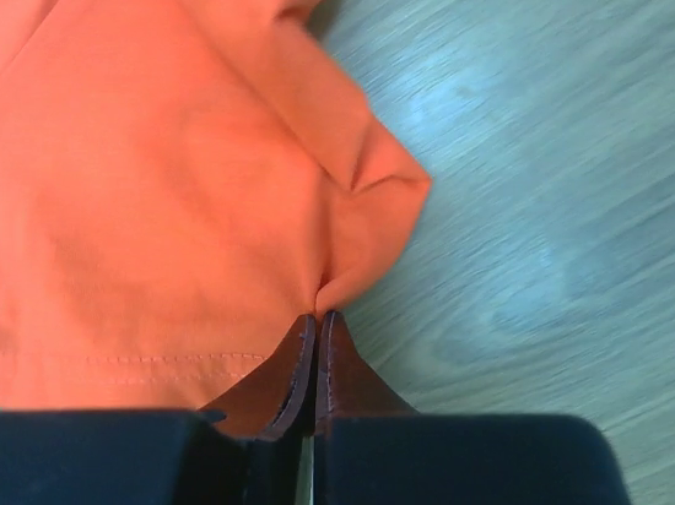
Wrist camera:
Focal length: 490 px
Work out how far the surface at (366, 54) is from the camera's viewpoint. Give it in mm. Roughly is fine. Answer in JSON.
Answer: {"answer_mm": 141}
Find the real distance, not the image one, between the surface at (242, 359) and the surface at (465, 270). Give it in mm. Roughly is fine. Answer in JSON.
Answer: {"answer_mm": 76}
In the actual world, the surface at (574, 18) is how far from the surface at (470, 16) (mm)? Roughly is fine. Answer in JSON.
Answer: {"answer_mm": 28}
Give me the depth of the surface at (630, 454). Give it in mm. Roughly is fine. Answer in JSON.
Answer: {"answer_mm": 148}
